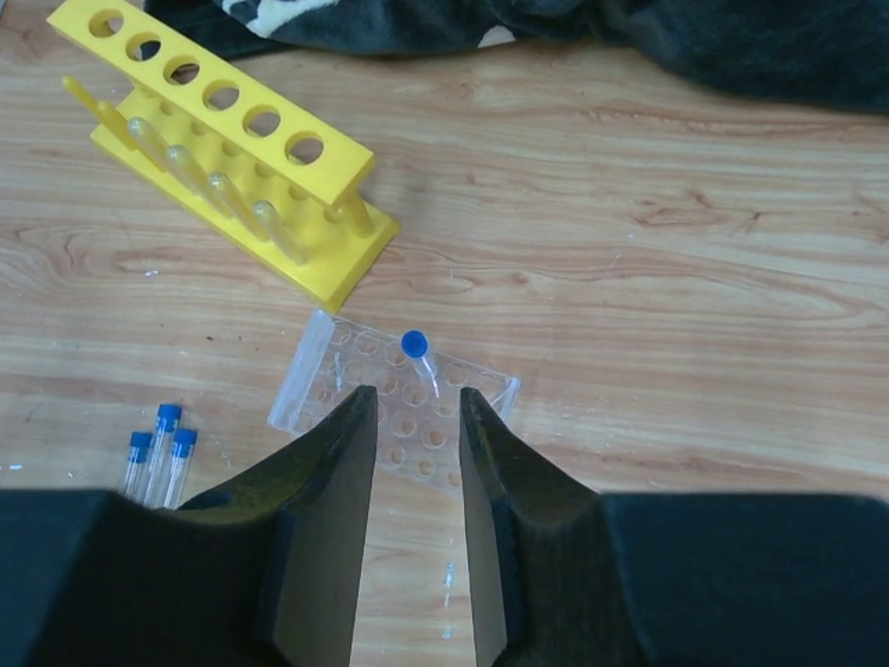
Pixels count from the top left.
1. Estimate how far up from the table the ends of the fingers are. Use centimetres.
around 20.0 centimetres
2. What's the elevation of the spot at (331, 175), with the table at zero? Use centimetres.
around 9.2 centimetres
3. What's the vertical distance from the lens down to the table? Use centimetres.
around 34.8 centimetres
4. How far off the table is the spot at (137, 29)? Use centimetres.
around 9.1 centimetres
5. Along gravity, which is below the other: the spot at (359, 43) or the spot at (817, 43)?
the spot at (359, 43)
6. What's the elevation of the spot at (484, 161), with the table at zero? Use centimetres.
around 0.0 centimetres
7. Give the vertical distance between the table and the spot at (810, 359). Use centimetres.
around 0.0 centimetres
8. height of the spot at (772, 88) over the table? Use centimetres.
around 3.0 centimetres
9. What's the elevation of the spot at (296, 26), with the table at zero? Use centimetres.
around 3.9 centimetres
